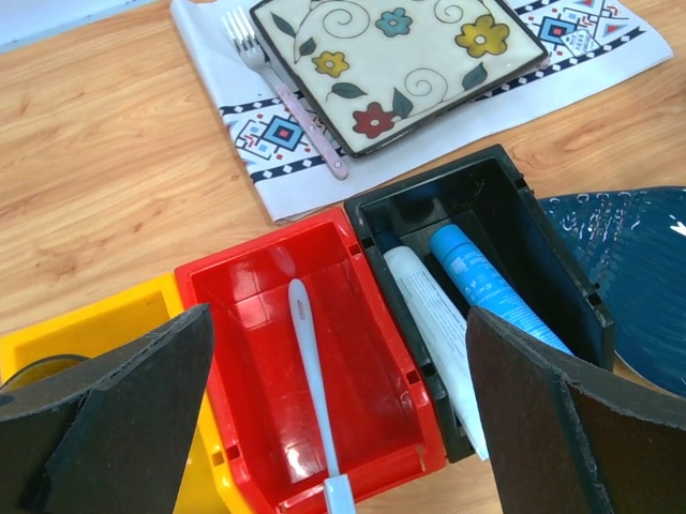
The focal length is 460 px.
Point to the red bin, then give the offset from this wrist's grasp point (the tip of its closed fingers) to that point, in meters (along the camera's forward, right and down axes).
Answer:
[257,255], offset (0.166, -0.056, -0.020)

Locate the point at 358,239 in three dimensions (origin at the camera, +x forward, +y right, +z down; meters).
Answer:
(0.305, 0.010, -0.012)

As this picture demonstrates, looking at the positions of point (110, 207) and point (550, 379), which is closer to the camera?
point (550, 379)

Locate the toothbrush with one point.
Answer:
[309,359]

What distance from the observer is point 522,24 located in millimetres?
433

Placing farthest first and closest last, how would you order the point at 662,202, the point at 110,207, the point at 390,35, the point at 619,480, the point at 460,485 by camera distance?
1. the point at 390,35
2. the point at 110,207
3. the point at 662,202
4. the point at 460,485
5. the point at 619,480

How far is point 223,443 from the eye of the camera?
26.3 centimetres

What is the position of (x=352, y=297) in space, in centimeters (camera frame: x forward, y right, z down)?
(36.8, 0.7, 3.2)

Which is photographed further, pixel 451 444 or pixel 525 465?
pixel 451 444

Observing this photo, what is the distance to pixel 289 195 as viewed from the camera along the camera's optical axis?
1.302 ft

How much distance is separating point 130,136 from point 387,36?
0.266m

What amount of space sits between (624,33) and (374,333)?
39.3 cm

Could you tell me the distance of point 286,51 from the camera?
44.2 centimetres

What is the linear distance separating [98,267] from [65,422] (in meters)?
0.370

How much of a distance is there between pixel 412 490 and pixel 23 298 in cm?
35.2

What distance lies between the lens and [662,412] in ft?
0.230

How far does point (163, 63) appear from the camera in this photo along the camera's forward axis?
18.70 inches

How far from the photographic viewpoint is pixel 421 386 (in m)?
0.270

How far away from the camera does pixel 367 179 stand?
40.5 cm
